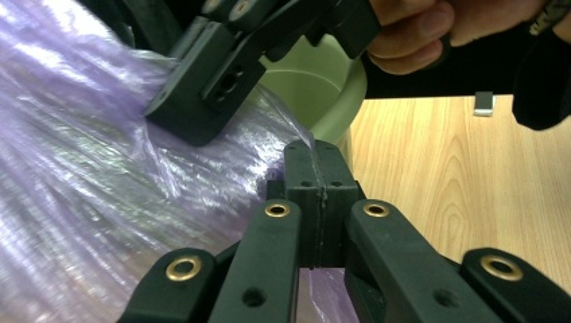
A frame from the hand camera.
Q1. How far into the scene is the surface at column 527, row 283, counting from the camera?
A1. Roughly 0.051 m.

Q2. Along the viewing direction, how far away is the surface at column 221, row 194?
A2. Roughly 0.107 m.

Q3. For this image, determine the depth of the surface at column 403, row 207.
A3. Roughly 0.316 m.

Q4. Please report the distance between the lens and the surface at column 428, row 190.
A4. Roughly 0.324 m.

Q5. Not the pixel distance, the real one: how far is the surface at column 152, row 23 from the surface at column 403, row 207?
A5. Roughly 1.297 m.

